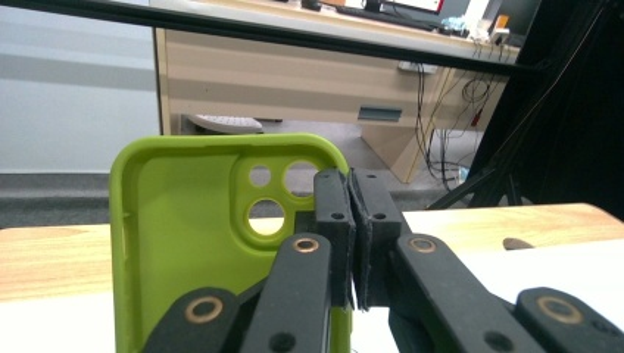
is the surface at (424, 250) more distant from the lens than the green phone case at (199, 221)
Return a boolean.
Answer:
False
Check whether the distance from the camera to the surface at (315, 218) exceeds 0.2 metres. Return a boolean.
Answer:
False
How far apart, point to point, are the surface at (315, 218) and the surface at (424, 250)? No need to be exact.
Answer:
About 0.03 metres.
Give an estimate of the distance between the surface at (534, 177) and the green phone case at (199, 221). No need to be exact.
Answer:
About 1.62 metres.
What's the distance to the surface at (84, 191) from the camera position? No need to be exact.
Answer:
About 1.24 metres.
